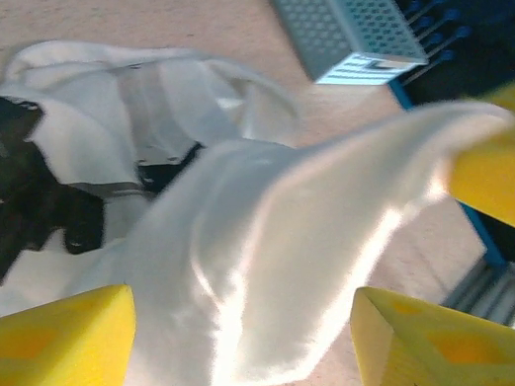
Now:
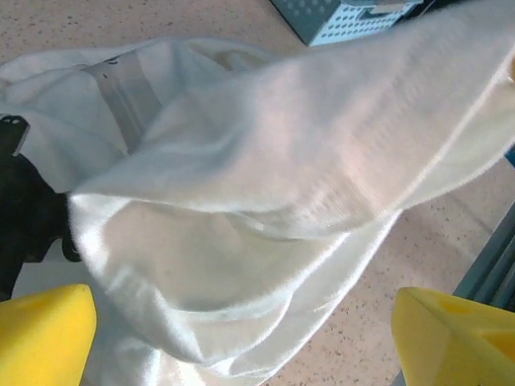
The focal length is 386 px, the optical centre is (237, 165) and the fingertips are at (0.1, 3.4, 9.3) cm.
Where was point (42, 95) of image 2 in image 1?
[63, 86]
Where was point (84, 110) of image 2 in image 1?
[101, 107]
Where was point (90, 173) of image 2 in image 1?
[96, 168]
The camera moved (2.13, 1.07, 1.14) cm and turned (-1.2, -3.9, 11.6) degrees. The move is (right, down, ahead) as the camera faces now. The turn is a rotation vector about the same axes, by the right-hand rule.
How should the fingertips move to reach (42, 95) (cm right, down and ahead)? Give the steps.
In image 1: (63, 86)
Lens distortion: small
Corrected for the turn = (63, 86) rotated by (1.2, 3.9, -11.6) degrees = (80, 113)
Disparity in x = 80 - 42 = 38 px
Pixels from centre = 80 - 237 = -157 px
Depth = (focal length × move right - pixels from centre × move ahead) / disparity = (386 × 2.13 - (-157) × 1.14) / 38 = (822.18 - (-178.98)) / 38 = 1001.16 / 38 = 26.3 cm
Right of the camera = (x - centre x) × depth / focal length = (42 - 237) × 26.3 / 386 = -13.3 cm
Down from the camera = (y - centre y) × depth / focal length = (95 - 165) × 26.3 / 386 = -4.8 cm
Offset = (right, down, depth) - fingertips = (-13.3, -4.8, 26.3) - (0.1, 3.4, 9.3) = (-13.4, -8.2, 17.0) cm
If I closed now, would that point be between the fingertips? no
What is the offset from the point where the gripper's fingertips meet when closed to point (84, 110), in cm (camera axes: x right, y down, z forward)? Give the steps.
In image 1: (101, 107)
Lens distortion: small
Corrected for the turn = (101, 107) rotated by (1.2, 3.9, -11.6) degrees = (120, 126)
Disparity in x = 120 - 84 = 36 px
Pixels from centre = 120 - 237 = -117 px
Depth = (focal length × move right - pixels from centre × move ahead) / disparity = (386 × 2.13 - (-117) × 1.14) / 36 = (822.18 - (-133.38)) / 36 = 955.56 / 36 = 26.5 cm
Right of the camera = (x - centre x) × depth / focal length = (84 - 237) × 26.5 / 386 = -10.5 cm
Down from the camera = (y - centre y) × depth / focal length = (110 - 165) × 26.5 / 386 = -3.8 cm
Offset = (right, down, depth) - fingertips = (-10.5, -3.8, 26.5) - (0.1, 3.4, 9.3) = (-10.6, -7.2, 17.2) cm
If I closed now, would that point be between the fingertips? no
